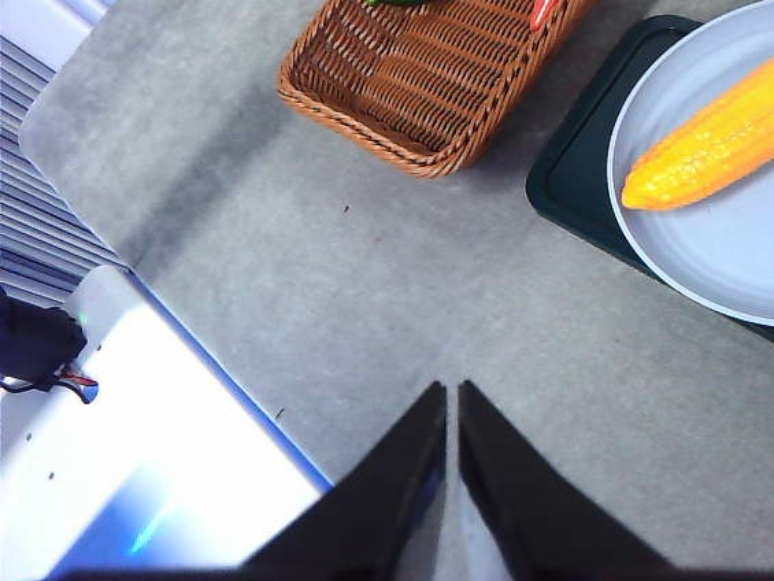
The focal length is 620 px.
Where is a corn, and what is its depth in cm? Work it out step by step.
Position in the image: (743, 125)
Edges: (719, 98), (761, 166)
Size in the image = √((761 − 719)² + (166 − 98)²) = 80 px
Physical size ≈ 4.2 cm
Distance from the camera = focal length × physical size ÷ size in the image = 620 × 4.2 ÷ 80 = 32.5 cm
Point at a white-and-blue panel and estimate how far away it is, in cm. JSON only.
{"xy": [123, 444], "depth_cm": 47.5}
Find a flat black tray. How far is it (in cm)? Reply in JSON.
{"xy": [576, 184], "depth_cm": 40.4}
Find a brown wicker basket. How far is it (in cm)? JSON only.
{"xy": [452, 40], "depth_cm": 48.2}
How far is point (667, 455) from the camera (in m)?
0.326
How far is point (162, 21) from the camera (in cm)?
68.4
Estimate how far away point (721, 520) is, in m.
0.307
